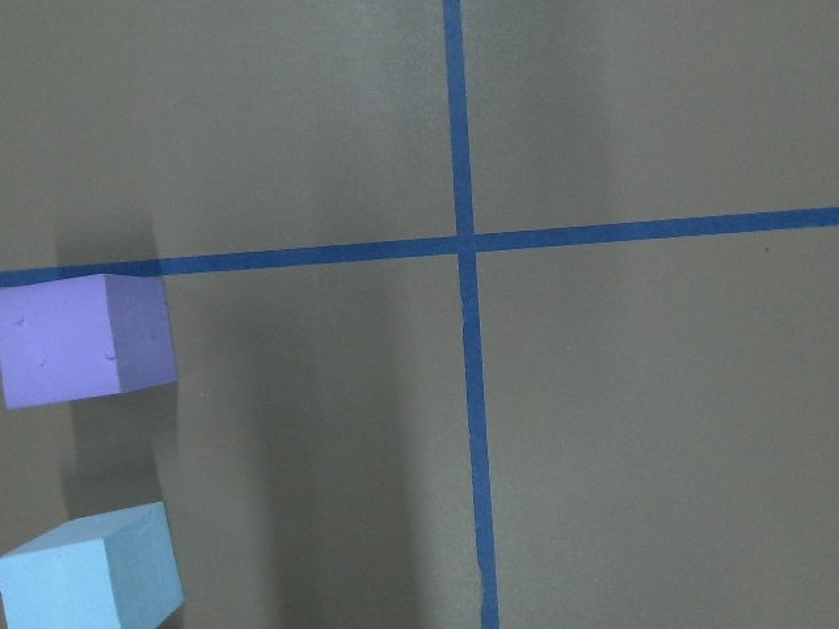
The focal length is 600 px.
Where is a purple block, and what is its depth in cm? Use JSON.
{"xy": [80, 337], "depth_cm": 30.2}
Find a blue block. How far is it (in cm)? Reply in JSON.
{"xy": [102, 570], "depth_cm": 29.8}
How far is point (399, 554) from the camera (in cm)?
35.2
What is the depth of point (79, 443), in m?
0.363
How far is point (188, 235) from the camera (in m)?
0.359
